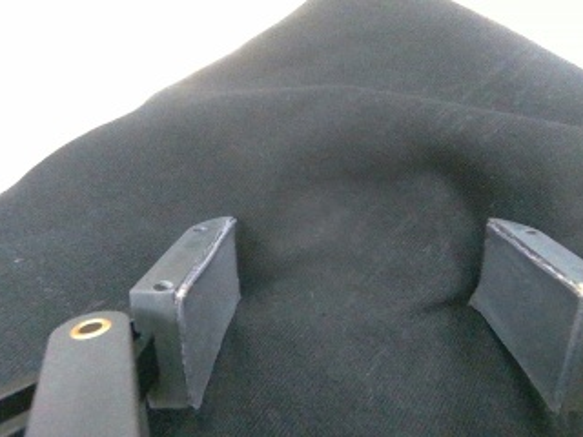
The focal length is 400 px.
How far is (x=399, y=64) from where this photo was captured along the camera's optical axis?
0.16 m

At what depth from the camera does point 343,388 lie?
0.298 ft

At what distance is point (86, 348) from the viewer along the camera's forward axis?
0.205 ft

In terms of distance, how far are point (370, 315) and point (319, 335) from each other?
0.01 meters

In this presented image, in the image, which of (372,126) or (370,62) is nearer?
(372,126)

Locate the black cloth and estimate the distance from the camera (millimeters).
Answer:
(347,182), 127 millimeters

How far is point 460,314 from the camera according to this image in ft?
0.34

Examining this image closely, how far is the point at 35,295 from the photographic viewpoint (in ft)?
0.36

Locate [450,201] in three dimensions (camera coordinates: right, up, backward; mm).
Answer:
(49, 5, -119)

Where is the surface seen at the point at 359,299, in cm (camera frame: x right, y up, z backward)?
(1.9, -2.2, -10.6)

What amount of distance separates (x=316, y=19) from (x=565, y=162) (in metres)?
0.11

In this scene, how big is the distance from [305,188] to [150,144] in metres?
0.06

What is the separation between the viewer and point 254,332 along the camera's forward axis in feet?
0.33

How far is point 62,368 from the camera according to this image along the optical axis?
0.192 ft

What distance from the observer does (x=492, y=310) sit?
0.302ft

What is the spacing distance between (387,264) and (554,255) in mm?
45

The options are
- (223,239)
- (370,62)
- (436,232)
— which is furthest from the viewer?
(370,62)

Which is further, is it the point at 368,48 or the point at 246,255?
the point at 368,48
